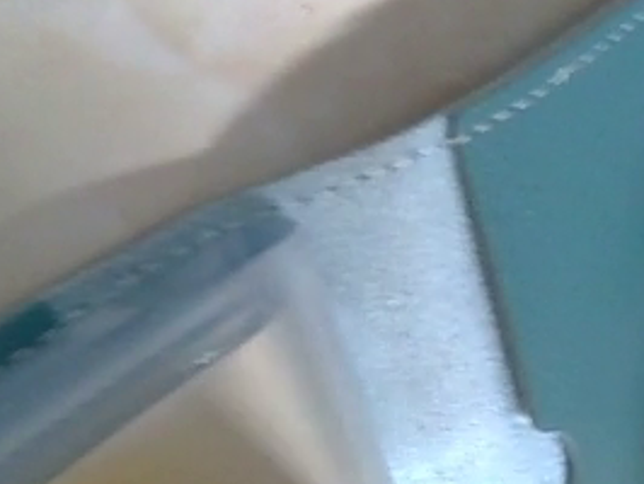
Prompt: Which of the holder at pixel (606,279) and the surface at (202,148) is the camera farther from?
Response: the holder at pixel (606,279)

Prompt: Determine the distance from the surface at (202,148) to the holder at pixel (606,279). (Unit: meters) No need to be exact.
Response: 0.06 meters

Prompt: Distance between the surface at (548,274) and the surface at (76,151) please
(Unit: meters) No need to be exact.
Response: 0.06 meters

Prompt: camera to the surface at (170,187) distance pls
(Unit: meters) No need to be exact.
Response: 0.09 meters

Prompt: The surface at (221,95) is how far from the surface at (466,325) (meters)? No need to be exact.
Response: 0.04 meters

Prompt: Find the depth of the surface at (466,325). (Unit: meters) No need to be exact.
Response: 0.11 meters

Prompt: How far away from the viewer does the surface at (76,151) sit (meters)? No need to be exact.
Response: 0.09 meters

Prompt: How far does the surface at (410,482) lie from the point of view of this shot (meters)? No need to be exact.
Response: 0.11 meters

